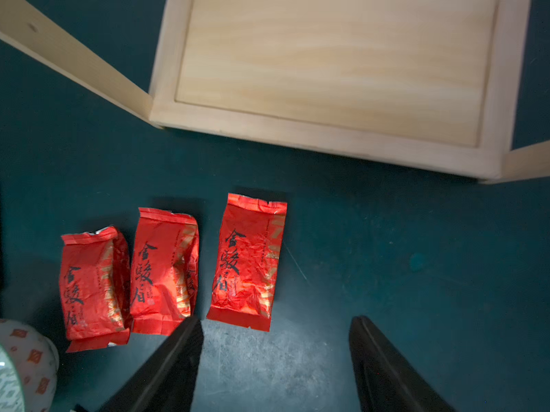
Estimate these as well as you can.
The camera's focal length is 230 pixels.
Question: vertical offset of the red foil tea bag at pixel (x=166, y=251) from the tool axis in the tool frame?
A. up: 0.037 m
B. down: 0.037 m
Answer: B

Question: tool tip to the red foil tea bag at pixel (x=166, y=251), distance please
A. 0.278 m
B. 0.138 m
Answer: B

